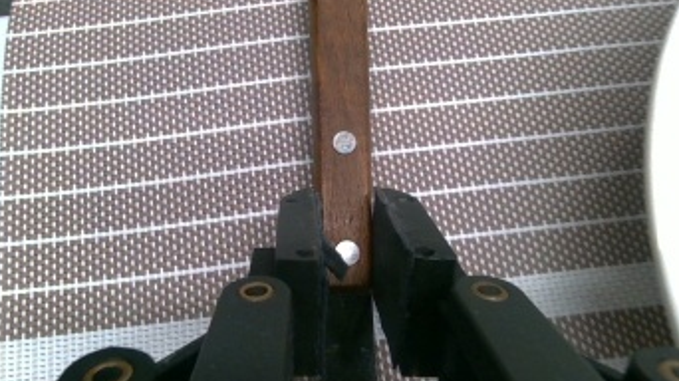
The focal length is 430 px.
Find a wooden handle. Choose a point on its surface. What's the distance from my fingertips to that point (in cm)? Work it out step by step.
Where the fingertips would meet: at (338, 249), depth ≈ 11.4 cm
Wooden handle: at (350, 181), depth ≈ 9.6 cm
Forward = object depth - fingertip depth = 9.6 - 11.4 = -1.8 cm
Right of the fingertips ≈ 0.1 cm
Down from the fingertips ≈ -1.6 cm
Total distance = √(forward² + right² + down²) = √((-1.8)² + 0.1² + (-1.6)²) = 2.4 cm
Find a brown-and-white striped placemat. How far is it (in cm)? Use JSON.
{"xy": [157, 114], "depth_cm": 12.2}
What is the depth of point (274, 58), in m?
0.126
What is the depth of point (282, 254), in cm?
7.5
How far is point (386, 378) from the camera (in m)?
0.100
